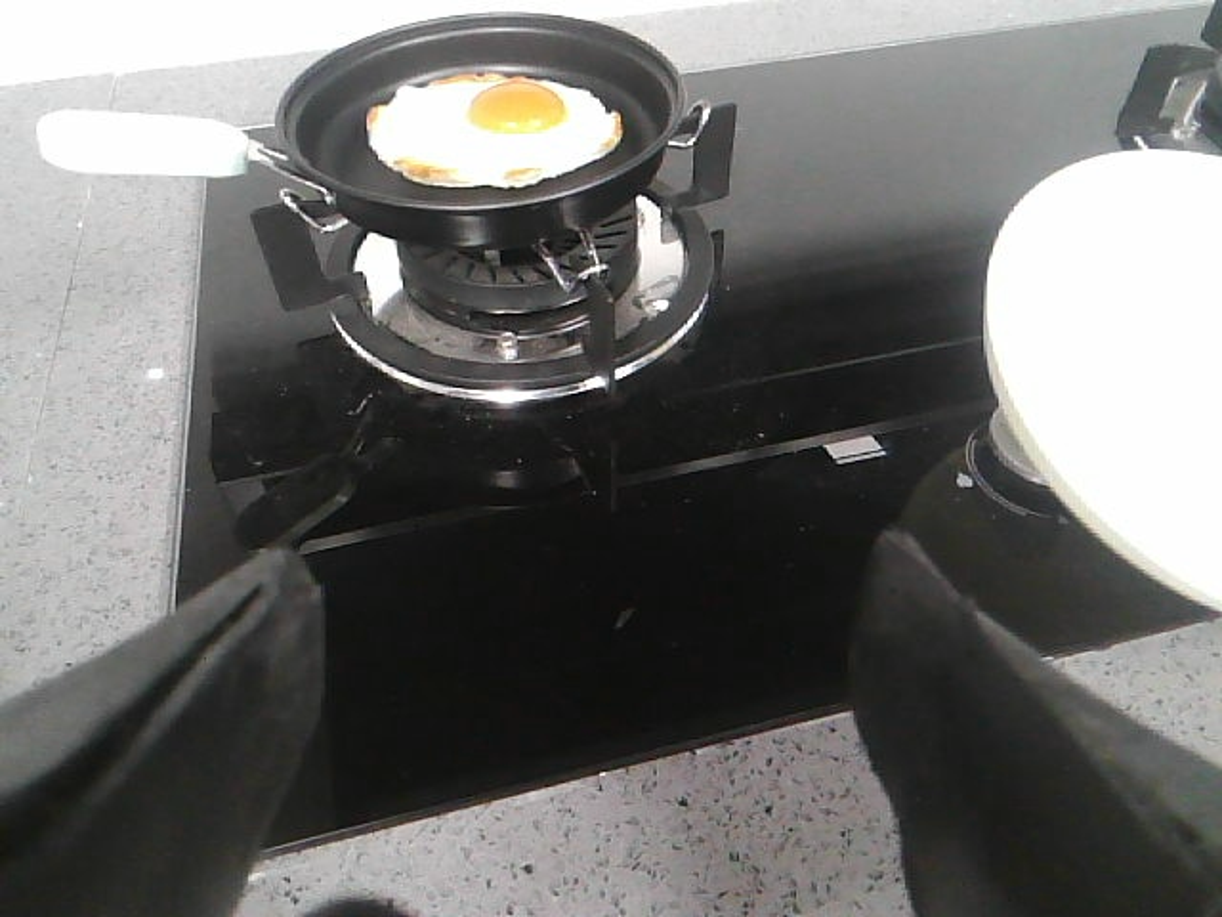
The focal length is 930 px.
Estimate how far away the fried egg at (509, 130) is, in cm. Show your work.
True size ≈ 10.8 cm
Endpoints: (367, 126), (621, 134)
Size in the image = √((621 - 367)² + (134 - 126)²) = 254 px
Depth = focal length · true size / size in the image = 930 · 10.8 / 254 = 39.5 cm
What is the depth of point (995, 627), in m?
0.09
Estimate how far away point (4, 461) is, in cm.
36.7
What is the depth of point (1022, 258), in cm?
30.6
